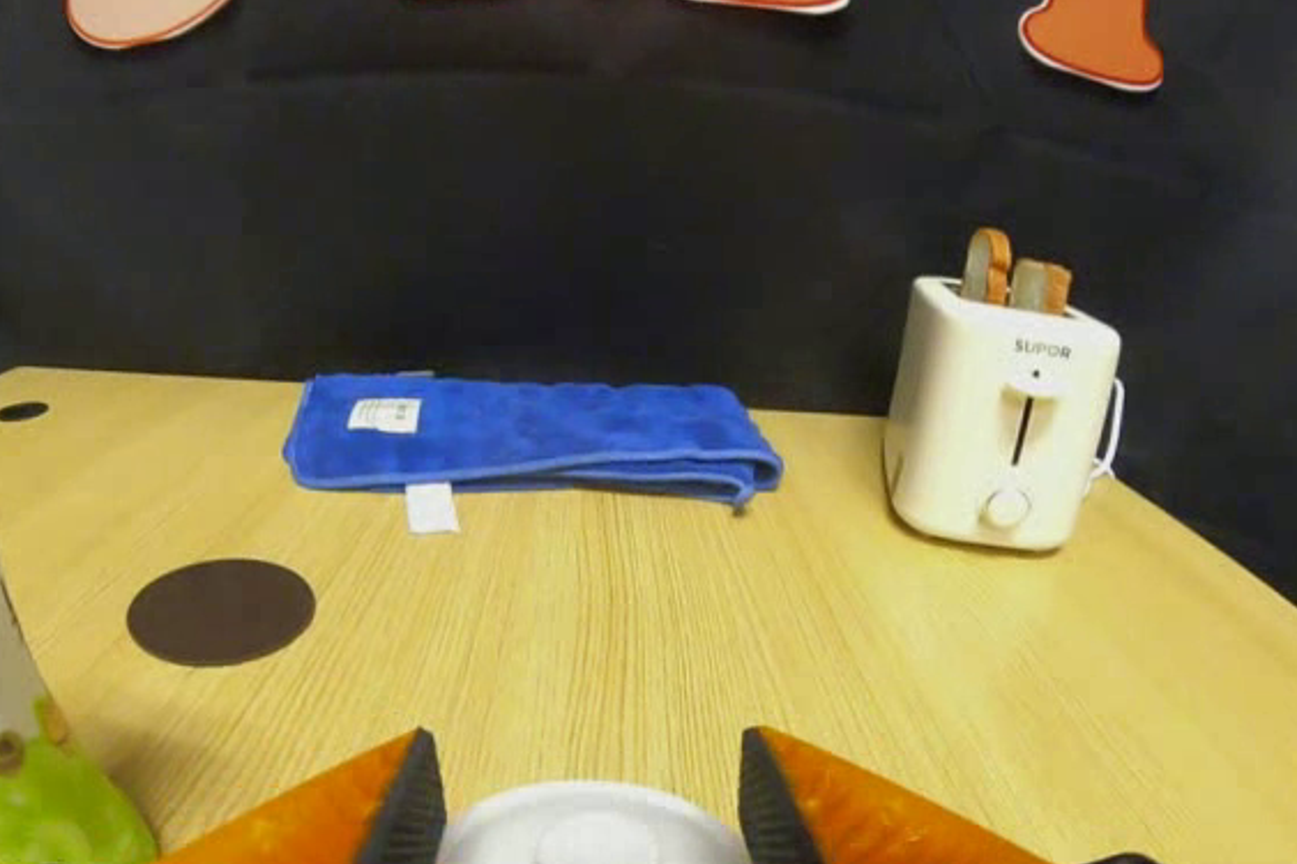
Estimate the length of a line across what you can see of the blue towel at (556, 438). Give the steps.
Physical size ≈ 38.3 cm
Endpoints: (292, 427), (771, 447)
Apparent size = sqrt((771 - 292)^2 + (447 - 427)^2) = 479 px
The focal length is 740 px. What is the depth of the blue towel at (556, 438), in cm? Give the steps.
Depth = focal length * physical size / apparent size = 740 * 38.3 / 479 = 59.2 cm
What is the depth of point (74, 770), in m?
0.134
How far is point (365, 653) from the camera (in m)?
0.319
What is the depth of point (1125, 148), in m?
0.554
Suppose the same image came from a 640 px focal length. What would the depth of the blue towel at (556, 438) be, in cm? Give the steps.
Depth = focal length * physical size / apparent size = 640 * 38.3 / 479 = 51.2 cm
